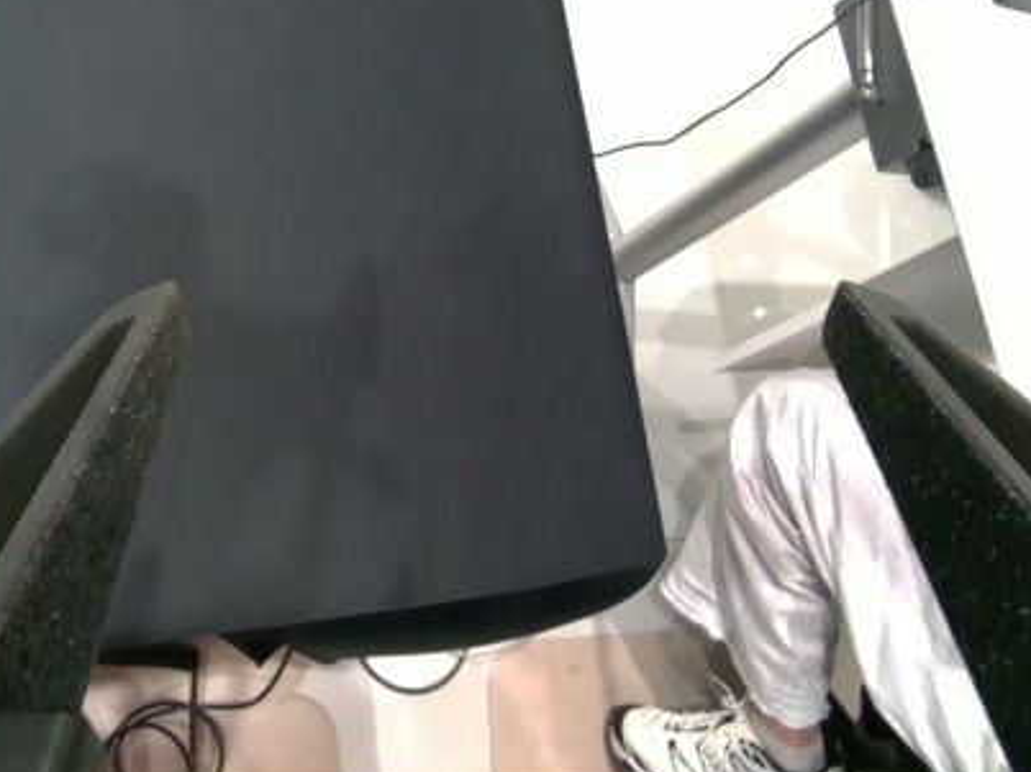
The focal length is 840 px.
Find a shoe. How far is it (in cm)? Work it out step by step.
Pixel: (670, 745)
Opposite edges: (609, 738), (755, 738)
Apparent size = 755 - 609 = 146 px
True size ~ 18.3 cm
Depth = focal length * true size / apparent size = 840 * 18.3 / 146 = 105.3 cm
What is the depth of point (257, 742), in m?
0.946
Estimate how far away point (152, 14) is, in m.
0.374
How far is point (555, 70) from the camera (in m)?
0.449
